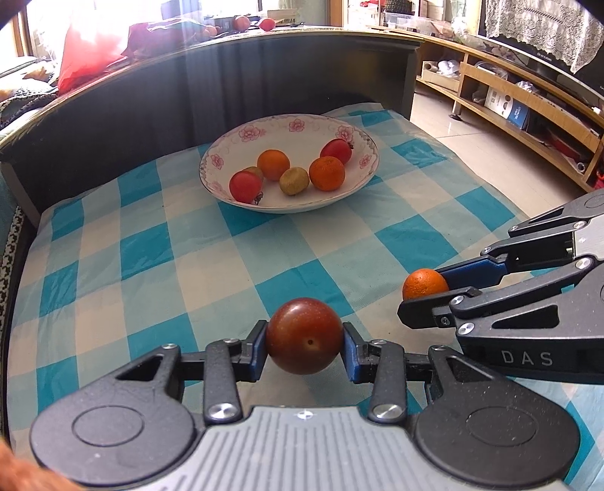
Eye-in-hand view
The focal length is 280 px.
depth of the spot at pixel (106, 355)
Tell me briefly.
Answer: That's 17.0cm.
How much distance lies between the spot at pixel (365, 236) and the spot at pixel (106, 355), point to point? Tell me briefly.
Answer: Straight line: 23.7cm.
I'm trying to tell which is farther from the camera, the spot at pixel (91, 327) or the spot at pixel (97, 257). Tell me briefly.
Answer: That would be the spot at pixel (97, 257).
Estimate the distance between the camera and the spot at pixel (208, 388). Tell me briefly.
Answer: That's 7.0cm.
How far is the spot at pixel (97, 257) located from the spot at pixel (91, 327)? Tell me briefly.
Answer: Just about 8.3cm.
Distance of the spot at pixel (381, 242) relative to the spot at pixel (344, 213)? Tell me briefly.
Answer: approx 4.6cm
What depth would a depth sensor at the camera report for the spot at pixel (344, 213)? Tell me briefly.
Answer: 25.6cm.
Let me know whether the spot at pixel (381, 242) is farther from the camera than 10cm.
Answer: Yes.
